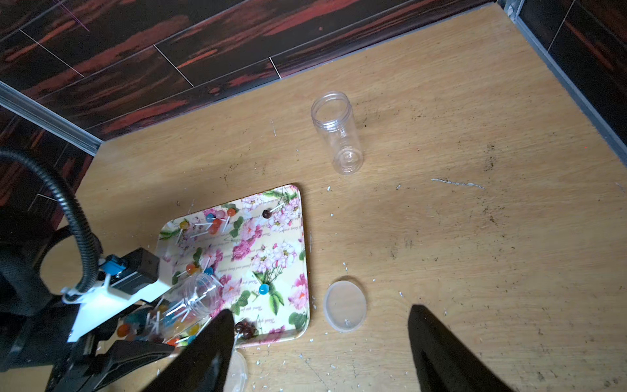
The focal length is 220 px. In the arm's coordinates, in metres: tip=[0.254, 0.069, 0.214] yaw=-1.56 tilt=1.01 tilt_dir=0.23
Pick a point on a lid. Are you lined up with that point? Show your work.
Lid: pixel (345, 300)
Spot straight below the gripper: (371, 324)
Error right in the image: about -0.031 m
Error up in the image: about 0.025 m
Image right, in the arm's axes = (cos(yaw), sin(yaw)) = (cos(-1.56), sin(-1.56)) = (0.011, -1.000)
Image up, in the arm's axes = (-sin(yaw), cos(yaw)) = (1.000, 0.011)
Move = error right * image right + error up * image up = -0.031 * (0.011, -1.000) + 0.025 * (1.000, 0.011) = (0.025, 0.031) m
Goal = tip + move = (0.254, 0.069) + (0.025, 0.031) = (0.279, 0.100) m
Length of the move = sqrt(0.025^2 + 0.031^2) = 0.040 m
Lined up (within 0.02 m)? 0.040 >= 0.02, so no
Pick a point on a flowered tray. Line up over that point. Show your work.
Flowered tray: pixel (255, 256)
Spot straight below the gripper: (371, 324)
Error right in the image: about -0.171 m
Error up in the image: about 0.086 m
Image right, in the arm's axes = (cos(yaw), sin(yaw)) = (cos(-1.56), sin(-1.56)) = (0.011, -1.000)
Image up, in the arm's axes = (-sin(yaw), cos(yaw)) = (1.000, 0.011)
Move = error right * image right + error up * image up = -0.171 * (0.011, -1.000) + 0.086 * (1.000, 0.011) = (0.084, 0.172) m
Goal = tip + move = (0.254, 0.069) + (0.084, 0.172) = (0.338, 0.241) m
Length of the move = sqrt(0.084^2 + 0.172^2) = 0.191 m
Already lined up (within 0.02 m)? 0.191 >= 0.02, so no
